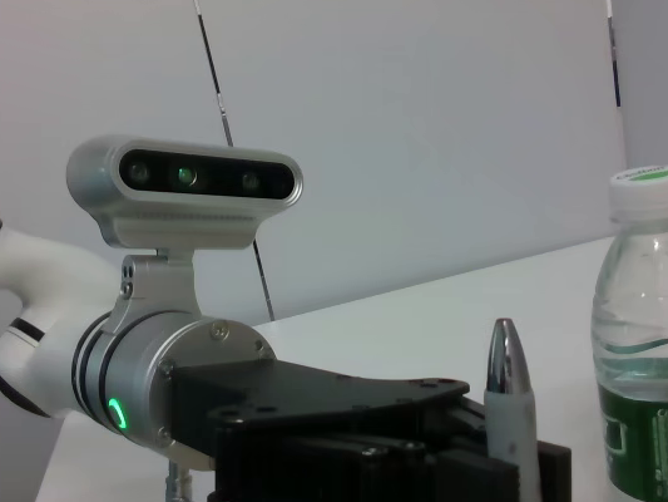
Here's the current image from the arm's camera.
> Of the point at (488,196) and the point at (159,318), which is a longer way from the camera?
In this photo, of the point at (488,196) and the point at (159,318), the more distant one is the point at (488,196).
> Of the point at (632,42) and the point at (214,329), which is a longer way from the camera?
In this photo, of the point at (632,42) and the point at (214,329), the more distant one is the point at (632,42).
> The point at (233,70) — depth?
The camera is separated from the point at (233,70) by 0.728 metres.
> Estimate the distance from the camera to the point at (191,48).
The point at (191,48) appears at a camera distance of 0.717 metres.
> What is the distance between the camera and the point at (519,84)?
The distance between the lens and the point at (519,84) is 0.770 metres.
